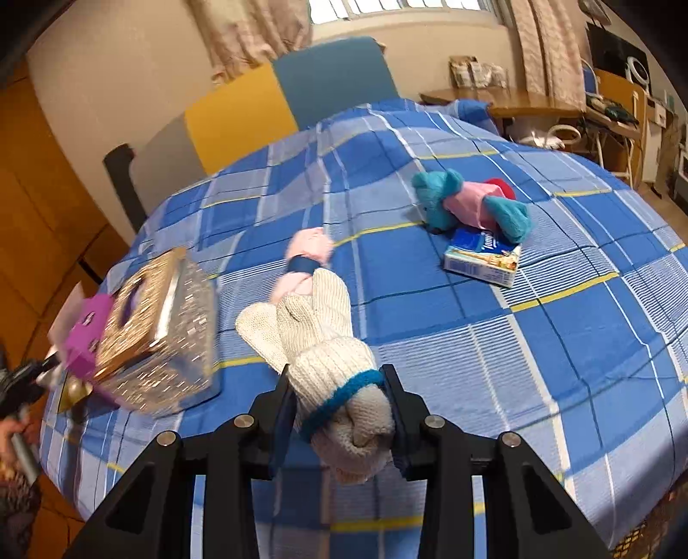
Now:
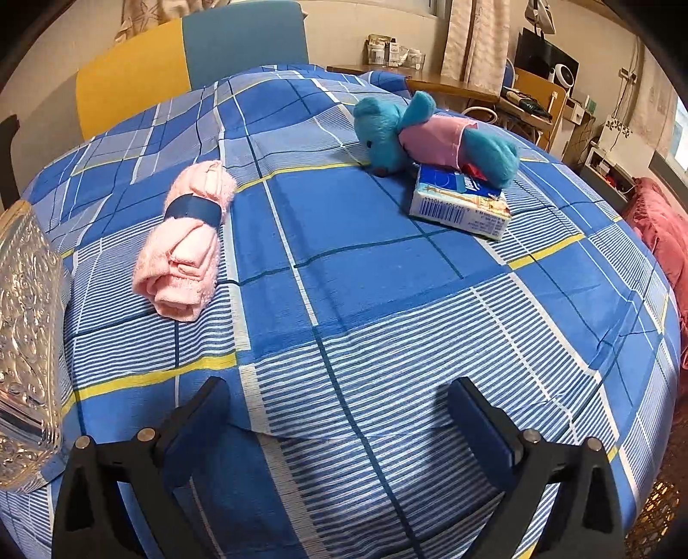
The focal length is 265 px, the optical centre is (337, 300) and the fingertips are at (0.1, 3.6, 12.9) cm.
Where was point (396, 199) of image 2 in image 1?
[440, 255]
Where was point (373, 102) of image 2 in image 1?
[421, 177]
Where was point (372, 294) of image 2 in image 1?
[401, 324]
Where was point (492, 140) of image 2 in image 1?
[504, 206]
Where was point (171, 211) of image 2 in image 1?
[290, 265]
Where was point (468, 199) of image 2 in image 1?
[482, 257]
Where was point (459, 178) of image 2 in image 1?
[481, 238]
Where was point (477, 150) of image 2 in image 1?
[495, 214]
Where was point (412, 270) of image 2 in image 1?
[431, 310]
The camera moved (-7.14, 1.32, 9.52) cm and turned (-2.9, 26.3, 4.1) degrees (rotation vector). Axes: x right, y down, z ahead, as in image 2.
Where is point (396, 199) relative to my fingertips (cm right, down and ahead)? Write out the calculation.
Same point in image 1: (440, 255)
Lens distortion: small
Corrected for the turn = (440, 255) rotated by (2.9, -26.3, -4.1) degrees = (310, 241)
Parallax in x = 310 - 396 = -86 px
Pixels from centre = 310 - 337 = -27 px
Depth = (focal length * move right - pixels from centre * move ahead) / parallax = (265 * (-7.14) - (-27) * 9.52) / (-86) = (-1892.1 - (-257.04)) / (-86) = -1635.06 / (-86) = 19.0 cm
Right of the camera ~ 4.5 cm
Down from the camera ~ -7.7 cm
From the fingertips = (right, down, depth) - fingertips = (4.5, -7.7, 19.0) - (0.1, 3.6, 12.9) = (4.4, -11.3, 6.1) cm
Would closing now pinch that exact spot? no
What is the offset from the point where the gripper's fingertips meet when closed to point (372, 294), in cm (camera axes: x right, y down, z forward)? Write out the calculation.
Same point in image 1: (401, 324)
Lens distortion: small
Corrected for the turn = (401, 324) rotated by (2.9, -26.3, -4.1) degrees = (278, 310)
Parallax in x = 278 - 372 = -94 px
Pixels from centre = 278 - 337 = -59 px
Depth = (focal length * move right - pixels from centre * move ahead) / parallax = (265 * (-7.14) - (-59) * 9.52) / (-94) = (-1892.1 - (-561.68)) / (-94) = -1330.42 / (-94) = 14.2 cm
Right of the camera = (x - centre x) * depth / focal length = (372 - 337) * 14.2 / 265 = 1.9 cm
Down from the camera = (y - centre y) * depth / focal length = (294 - 300) * 14.2 / 265 = -0.3 cm
From the fingertips = (right, down, depth) - fingertips = (1.9, -0.3, 14.2) - (0.1, 3.6, 12.9) = (1.8, -3.9, 1.3) cm
Would closing now pinch that exact spot? no
